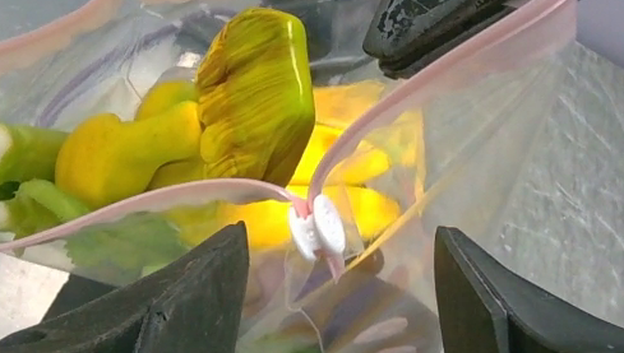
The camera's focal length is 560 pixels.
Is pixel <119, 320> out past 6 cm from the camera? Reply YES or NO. YES
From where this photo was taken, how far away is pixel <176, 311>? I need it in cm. The depth is 9.6 cm.
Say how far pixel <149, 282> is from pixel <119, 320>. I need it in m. Estimated: 0.021 m.
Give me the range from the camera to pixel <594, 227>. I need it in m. Roughly 0.558 m from the viewpoint.
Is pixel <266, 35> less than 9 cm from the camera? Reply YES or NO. NO
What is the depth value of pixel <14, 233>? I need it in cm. 19.7 cm or so.
